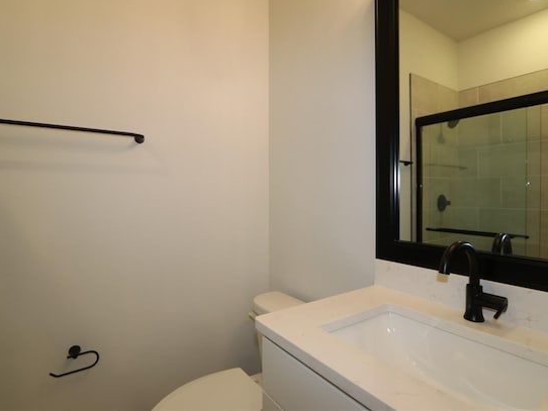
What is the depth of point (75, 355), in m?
1.121
